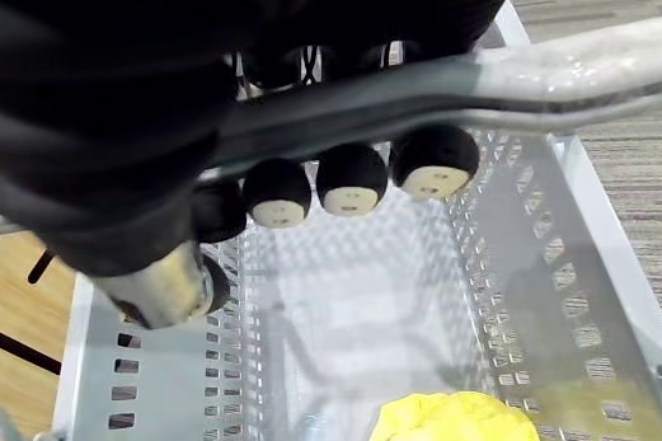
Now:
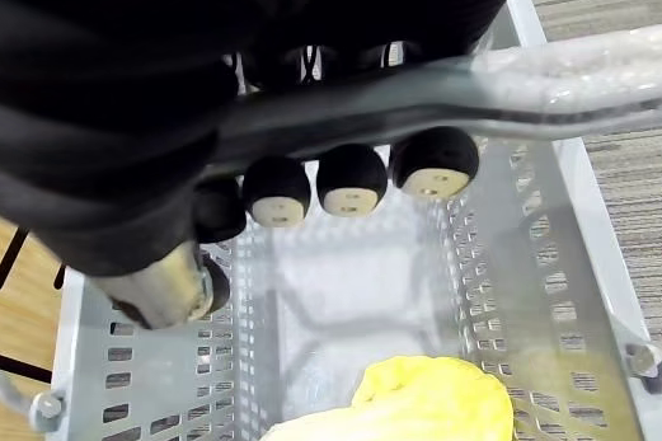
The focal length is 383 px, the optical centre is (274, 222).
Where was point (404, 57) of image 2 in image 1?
on the gripper
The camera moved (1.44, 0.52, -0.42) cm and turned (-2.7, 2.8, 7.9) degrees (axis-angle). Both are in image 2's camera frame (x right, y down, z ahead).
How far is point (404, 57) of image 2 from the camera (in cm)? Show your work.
In image 1: it moves with the camera, so can't triangulate
Depth by eye ≈ 8.1 cm
